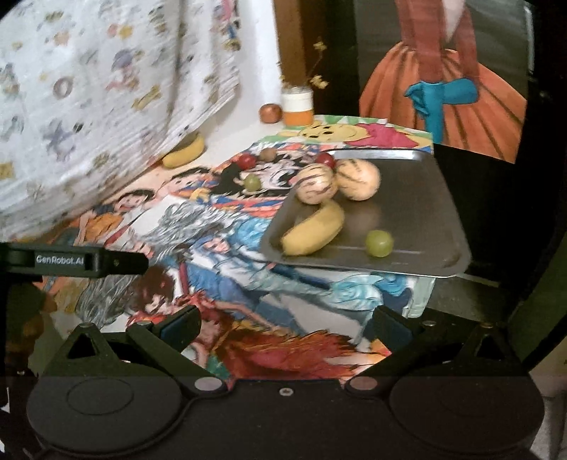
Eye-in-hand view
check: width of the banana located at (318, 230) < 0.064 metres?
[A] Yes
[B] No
A
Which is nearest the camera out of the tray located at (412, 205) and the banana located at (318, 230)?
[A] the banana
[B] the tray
A
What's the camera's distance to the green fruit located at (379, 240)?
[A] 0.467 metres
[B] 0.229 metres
B
